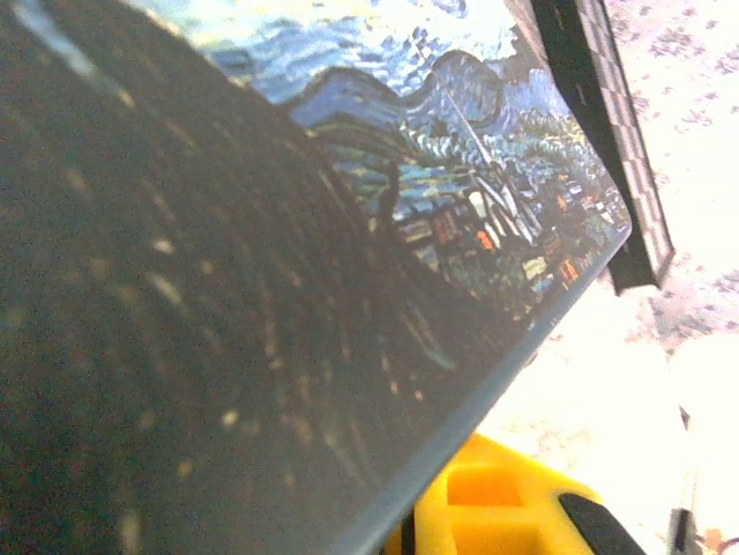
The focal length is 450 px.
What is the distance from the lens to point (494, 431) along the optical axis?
9.83 inches

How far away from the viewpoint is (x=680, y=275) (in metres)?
0.627

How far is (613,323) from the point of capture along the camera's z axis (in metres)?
0.478

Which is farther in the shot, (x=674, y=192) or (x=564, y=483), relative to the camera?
(x=674, y=192)

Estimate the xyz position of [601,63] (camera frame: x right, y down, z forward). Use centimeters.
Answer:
(24.7, -22.6, 47.3)

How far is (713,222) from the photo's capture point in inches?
23.49

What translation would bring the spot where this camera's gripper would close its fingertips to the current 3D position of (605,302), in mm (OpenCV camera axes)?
(246, -9, 376)

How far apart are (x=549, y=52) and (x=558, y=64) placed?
1.5 cm

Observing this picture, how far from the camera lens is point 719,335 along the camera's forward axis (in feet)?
2.003

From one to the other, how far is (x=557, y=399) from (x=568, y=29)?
1.178 ft

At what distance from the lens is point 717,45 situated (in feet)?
1.869

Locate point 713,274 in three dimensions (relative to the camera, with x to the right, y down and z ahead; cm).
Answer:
(46.7, -0.4, 60.5)

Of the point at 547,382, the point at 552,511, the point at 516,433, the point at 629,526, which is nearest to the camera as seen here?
the point at 552,511

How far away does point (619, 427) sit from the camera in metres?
0.430

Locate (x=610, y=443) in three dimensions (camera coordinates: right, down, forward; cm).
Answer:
(21.7, 14.8, 40.1)

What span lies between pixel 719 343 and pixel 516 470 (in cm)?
71.4

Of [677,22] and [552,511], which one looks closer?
[552,511]

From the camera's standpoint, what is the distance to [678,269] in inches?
24.71

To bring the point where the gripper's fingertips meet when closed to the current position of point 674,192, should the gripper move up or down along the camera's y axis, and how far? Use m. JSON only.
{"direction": "up", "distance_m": 0.152}

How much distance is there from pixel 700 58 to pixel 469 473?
73.1 cm

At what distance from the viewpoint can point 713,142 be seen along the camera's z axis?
585 mm

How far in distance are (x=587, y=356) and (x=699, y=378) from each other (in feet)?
1.217

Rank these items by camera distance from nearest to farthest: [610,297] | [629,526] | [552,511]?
1. [552,511]
2. [629,526]
3. [610,297]

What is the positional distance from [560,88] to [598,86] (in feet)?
0.115

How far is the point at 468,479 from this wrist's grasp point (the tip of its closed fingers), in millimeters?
28

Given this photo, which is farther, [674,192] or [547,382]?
[674,192]

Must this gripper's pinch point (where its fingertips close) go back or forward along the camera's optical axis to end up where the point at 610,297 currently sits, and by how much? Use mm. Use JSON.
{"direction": "forward", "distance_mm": 390}
